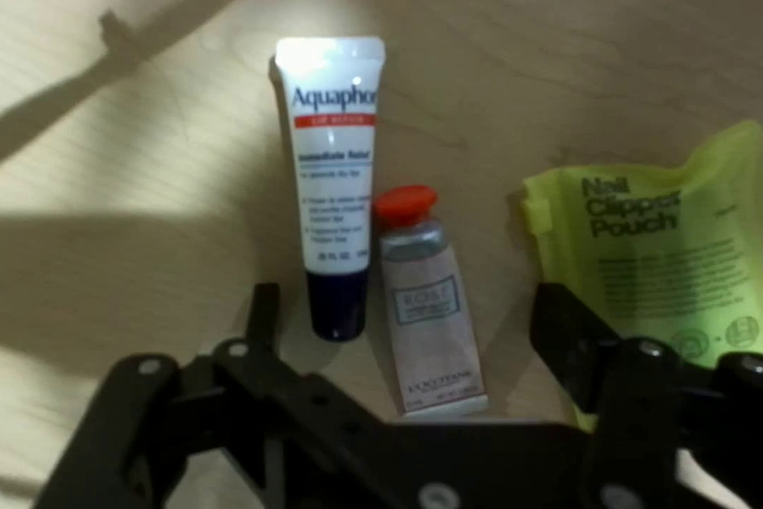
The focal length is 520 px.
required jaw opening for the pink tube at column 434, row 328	2.3 centimetres
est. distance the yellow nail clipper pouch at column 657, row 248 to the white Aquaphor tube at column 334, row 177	9.2 centimetres
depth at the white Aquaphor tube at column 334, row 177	13.8 centimetres
